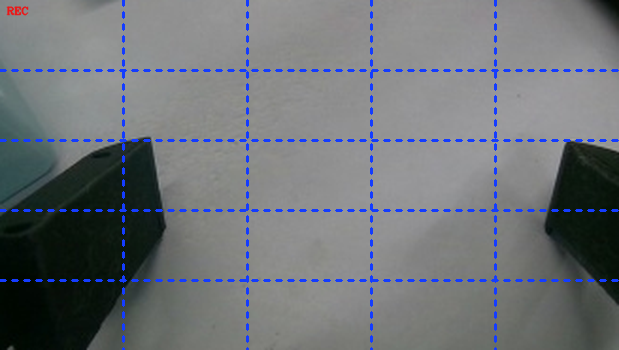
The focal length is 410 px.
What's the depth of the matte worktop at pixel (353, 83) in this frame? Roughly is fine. 4 in
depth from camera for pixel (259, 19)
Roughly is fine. 5 in
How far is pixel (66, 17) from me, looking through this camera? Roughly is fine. 5 in
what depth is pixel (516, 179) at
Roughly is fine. 4 in
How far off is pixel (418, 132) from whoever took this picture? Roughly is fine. 4 in
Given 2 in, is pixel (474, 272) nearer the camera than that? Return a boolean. false
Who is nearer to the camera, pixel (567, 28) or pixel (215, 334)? pixel (215, 334)
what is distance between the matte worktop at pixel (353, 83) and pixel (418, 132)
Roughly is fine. 1 in
